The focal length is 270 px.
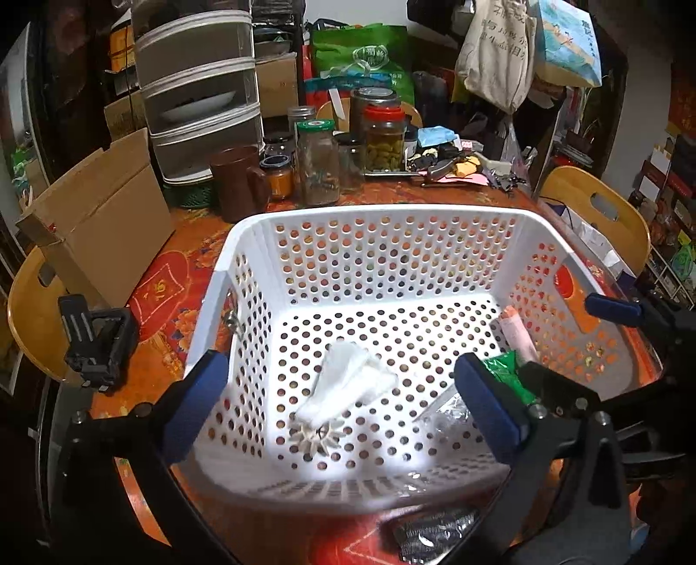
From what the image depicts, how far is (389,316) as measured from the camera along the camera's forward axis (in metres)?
0.279

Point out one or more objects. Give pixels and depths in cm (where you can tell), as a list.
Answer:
- brown mug [237, 183]: 37.6 cm
- black clamp [98, 343]
- white folded cloth [348, 385]: 20.7 cm
- green packet [509, 376]: 20.7 cm
- pink-white roll [518, 330]: 22.3 cm
- white perforated basket [379, 217]: 22.6 cm

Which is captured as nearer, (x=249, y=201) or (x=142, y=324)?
(x=142, y=324)

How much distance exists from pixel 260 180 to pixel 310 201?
0.311 ft

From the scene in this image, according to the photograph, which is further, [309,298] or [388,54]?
[388,54]

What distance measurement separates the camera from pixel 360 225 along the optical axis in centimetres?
23.0

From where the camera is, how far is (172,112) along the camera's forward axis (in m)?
0.353

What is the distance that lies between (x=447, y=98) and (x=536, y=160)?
0.442 metres

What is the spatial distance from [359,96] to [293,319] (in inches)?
18.22

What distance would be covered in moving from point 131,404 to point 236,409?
0.177m

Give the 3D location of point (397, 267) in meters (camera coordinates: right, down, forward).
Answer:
(0.056, -0.007, 0.264)

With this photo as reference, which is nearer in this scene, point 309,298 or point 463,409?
point 463,409

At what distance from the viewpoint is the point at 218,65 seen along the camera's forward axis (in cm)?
30.1

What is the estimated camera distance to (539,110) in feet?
2.093

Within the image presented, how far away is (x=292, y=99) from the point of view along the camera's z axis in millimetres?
738

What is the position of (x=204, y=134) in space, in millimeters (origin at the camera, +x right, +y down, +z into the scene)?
(-235, -242, 368)

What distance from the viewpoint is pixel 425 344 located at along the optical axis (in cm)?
25.1

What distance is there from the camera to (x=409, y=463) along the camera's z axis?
172mm
